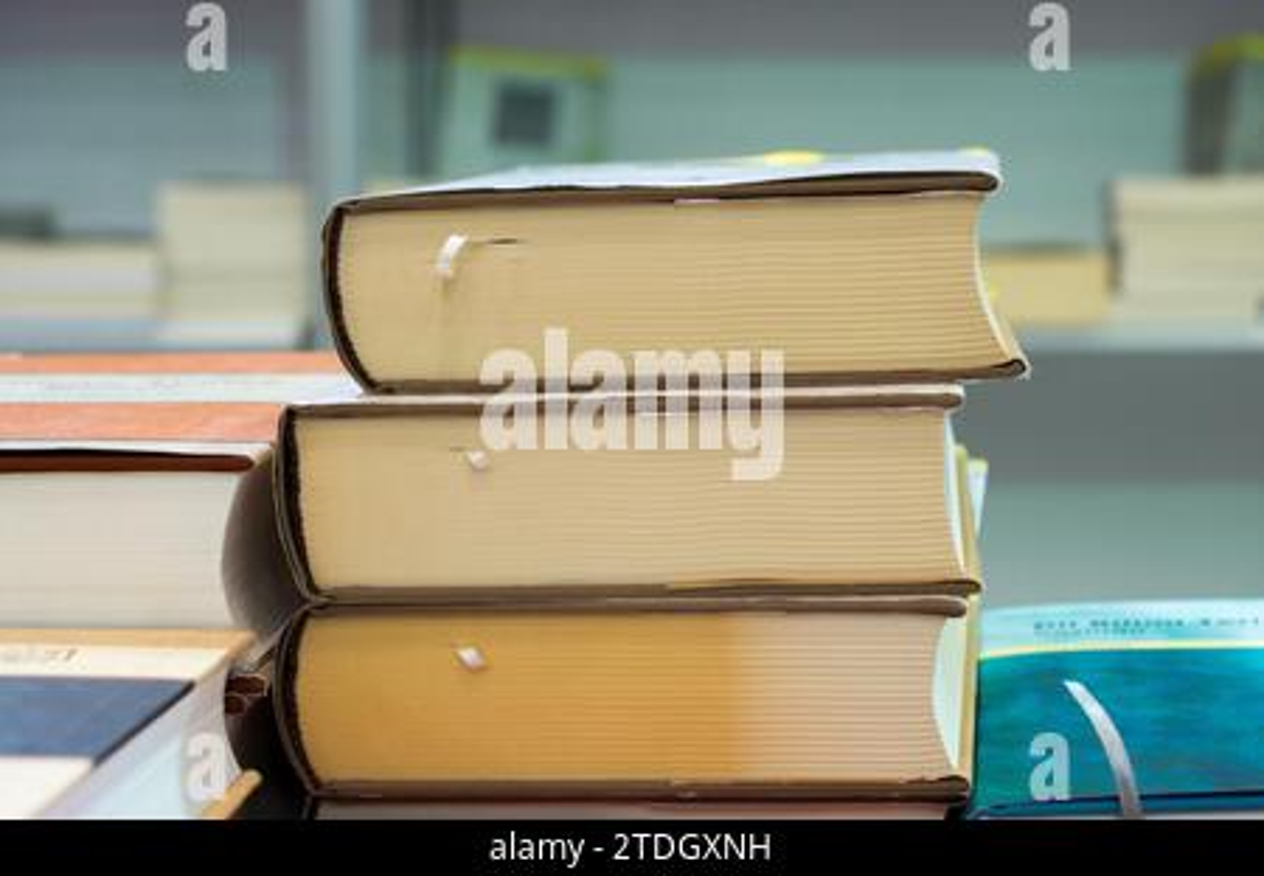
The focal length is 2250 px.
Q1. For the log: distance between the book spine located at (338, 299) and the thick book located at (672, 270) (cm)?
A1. About 8.5 cm.

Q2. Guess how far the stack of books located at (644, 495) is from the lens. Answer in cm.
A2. About 55.0 cm.

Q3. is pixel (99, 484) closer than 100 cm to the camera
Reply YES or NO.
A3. YES.

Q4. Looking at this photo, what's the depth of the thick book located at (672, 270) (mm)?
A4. About 553 mm.

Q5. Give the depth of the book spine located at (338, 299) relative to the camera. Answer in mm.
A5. About 568 mm.

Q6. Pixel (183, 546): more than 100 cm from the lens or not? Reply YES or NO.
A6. NO.

